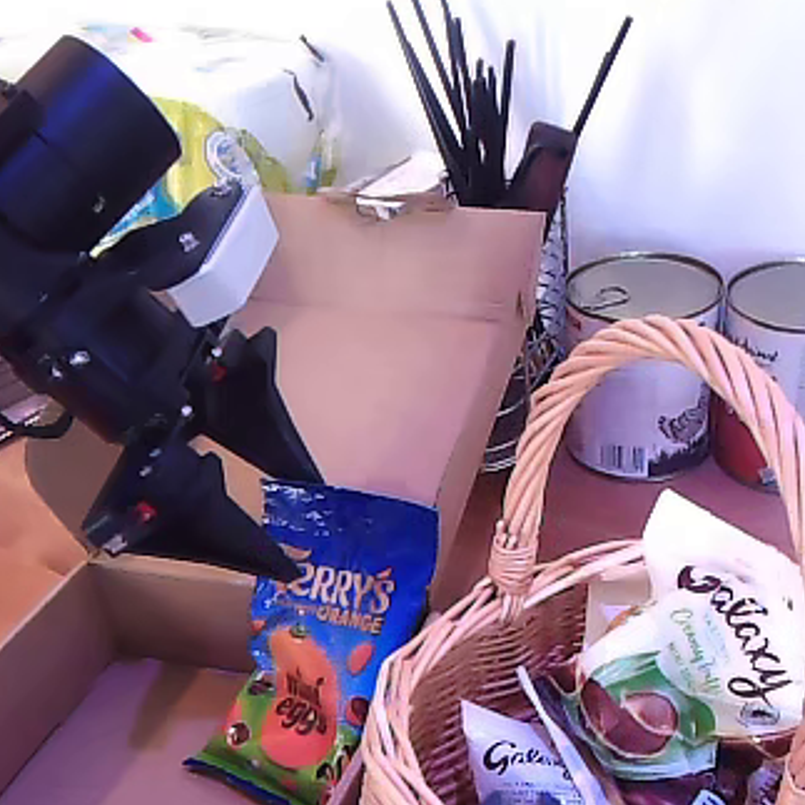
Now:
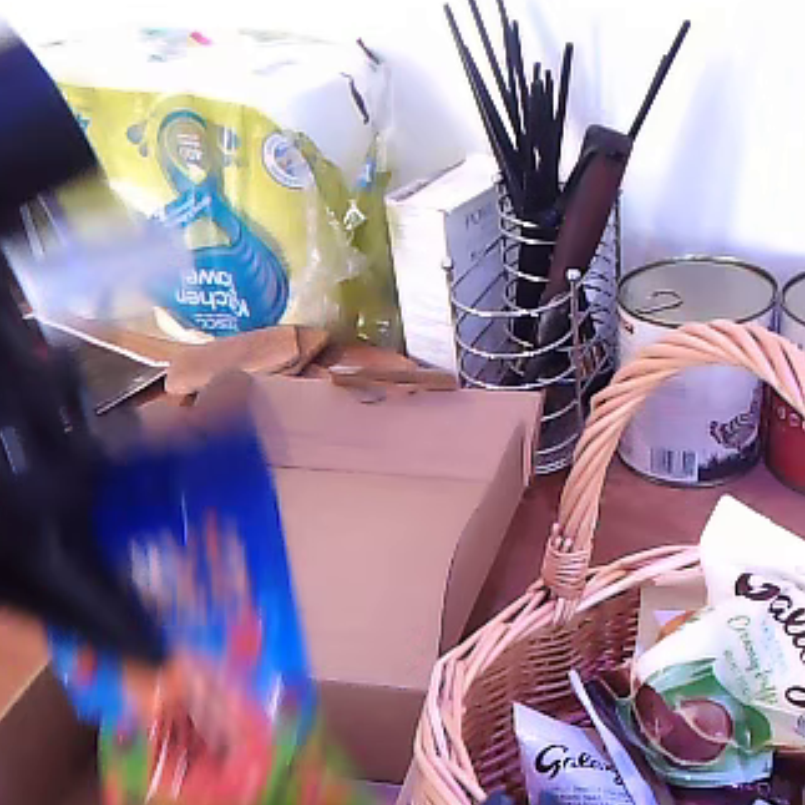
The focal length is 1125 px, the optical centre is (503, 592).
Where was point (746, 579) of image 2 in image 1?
[688, 572]
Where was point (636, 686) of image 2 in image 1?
[582, 681]
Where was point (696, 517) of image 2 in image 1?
[641, 511]
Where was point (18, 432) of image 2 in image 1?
moved
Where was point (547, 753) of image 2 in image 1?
[495, 750]
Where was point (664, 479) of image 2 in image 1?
[614, 474]
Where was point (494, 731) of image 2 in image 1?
[445, 729]
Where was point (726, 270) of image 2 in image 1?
[672, 267]
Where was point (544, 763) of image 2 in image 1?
[492, 760]
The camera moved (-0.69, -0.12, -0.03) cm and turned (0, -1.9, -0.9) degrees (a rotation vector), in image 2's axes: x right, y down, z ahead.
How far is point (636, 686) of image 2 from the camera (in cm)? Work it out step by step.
In image 1: (582, 681)
Lens distortion: small
With the camera's turn undone = (582, 681) rotated by (0, 1.9, 0.9) degrees = (618, 683)
Disparity in x = 618 - 636 = -18 px
Pixels from centre = 618 - 503 = 115 px
Depth = (focal length · move right - pixels from centre · move ahead) / disparity = (1125 · (-0.69) - 115 · (-0.03)) / (-18) = (-776.25 - (-3.45)) / (-18) = -772.8 / (-18) = 42.9 cm
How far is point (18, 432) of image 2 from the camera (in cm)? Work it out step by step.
In image 1: it moved, so can't triangulate
Depth by eye ≈ 36.2 cm
